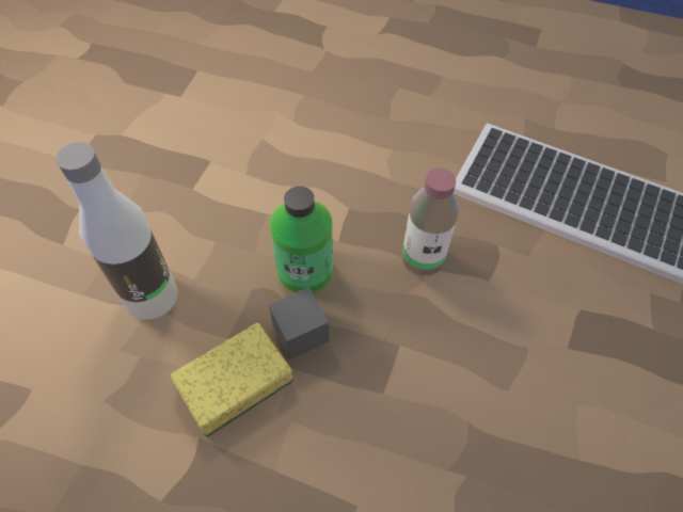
Between the surface at column 240, row 270 and the bottle at column 117, row 236, the object deeper in the scene is the surface at column 240, row 270.
The range from the camera to the sponge at column 232, row 379 is 0.58 meters.
The sponge at column 232, row 379 lies at a distance from the bottle at column 117, row 236 of about 0.18 meters.
The picture puts the surface at column 304, row 281 at a depth of 0.64 meters.
Comparing the surface at column 275, row 378 and the surface at column 560, row 212, the smaller distance from the camera belongs to the surface at column 275, row 378.
The camera depth at the surface at column 407, row 256 is 0.67 meters.
Looking at the surface at column 651, row 143 and the surface at column 505, row 436, the camera sits closer to the surface at column 505, row 436.
